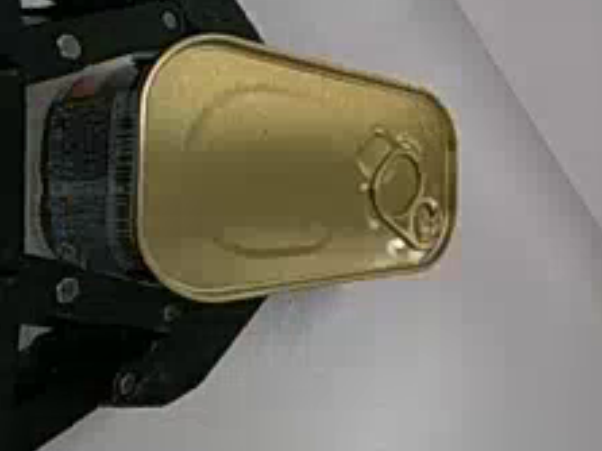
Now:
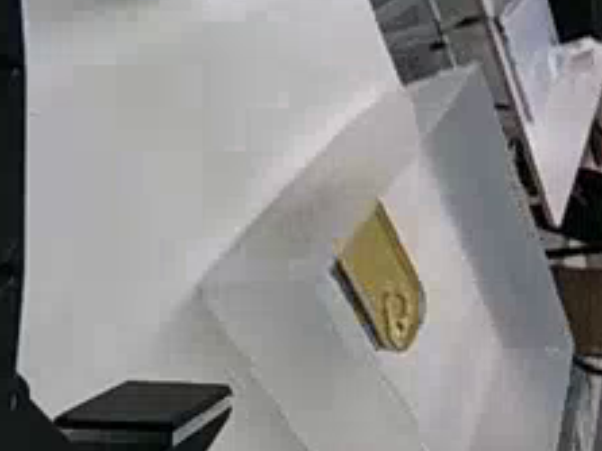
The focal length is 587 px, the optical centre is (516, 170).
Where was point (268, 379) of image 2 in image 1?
[502, 54]
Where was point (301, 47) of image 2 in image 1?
out of view
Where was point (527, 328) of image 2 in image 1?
out of view
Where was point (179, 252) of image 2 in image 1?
out of view
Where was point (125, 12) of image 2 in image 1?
out of view
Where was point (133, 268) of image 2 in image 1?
out of view
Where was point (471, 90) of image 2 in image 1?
out of view
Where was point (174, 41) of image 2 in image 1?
out of view
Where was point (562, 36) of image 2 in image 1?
out of view
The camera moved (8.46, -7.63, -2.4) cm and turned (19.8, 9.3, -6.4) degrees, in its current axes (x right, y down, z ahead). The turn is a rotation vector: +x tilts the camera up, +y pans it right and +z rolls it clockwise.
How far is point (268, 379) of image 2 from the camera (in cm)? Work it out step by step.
Match in image 1: (502, 54)
Lens distortion: small
Corrected for the turn = (502, 54) rotated by (-19.8, -9.3, 6.4) degrees = (407, 253)
Shift in x = 407 - 268 = 139 px
Pixels from centre = 407 - 516 = -109 px
Depth = (focal length * move right - pixels from centre * move ahead) / shift = (587 * 8.46 - (-109) * (-2.4)) / 139 = (4966.02 - 261.6) / 139 = 4704.42 / 139 = 33.8 cm
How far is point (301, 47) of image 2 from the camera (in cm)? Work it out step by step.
Match in image 1: out of view, so can't triangulate
Estimated depth: about 41.4 cm
